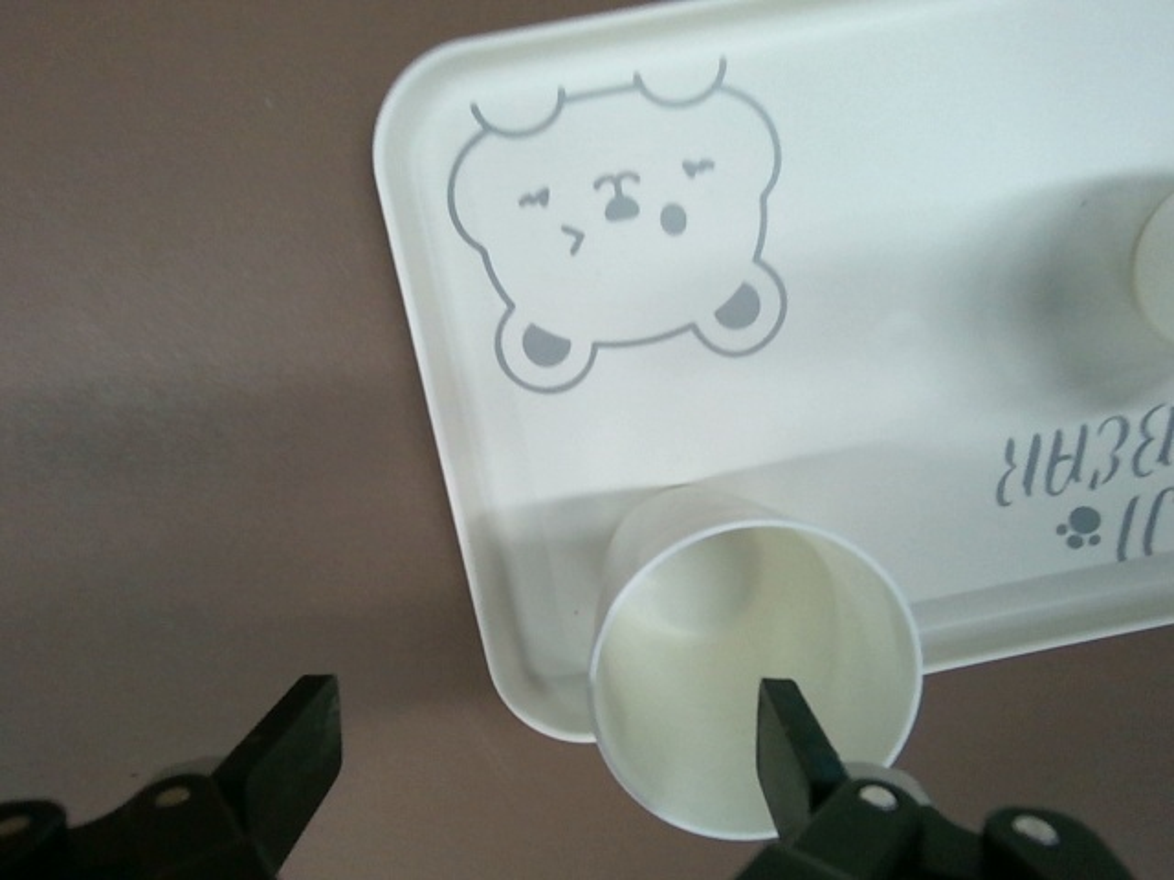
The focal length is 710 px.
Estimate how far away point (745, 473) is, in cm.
23.5
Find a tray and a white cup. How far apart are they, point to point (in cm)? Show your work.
Tray: pixel (793, 257), depth ≈ 22.4 cm
White cup: pixel (727, 594), depth ≈ 23.9 cm
Gap across the image ≈ 11.1 cm
Depth gap = 23.9 - 22.4 = 1.5 cm
Straight-line distance = √(gap across the image² + depth gap²) = √(11.1² + 1.5²) = 11.2 cm
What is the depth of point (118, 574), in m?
0.234
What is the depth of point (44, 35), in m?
0.208
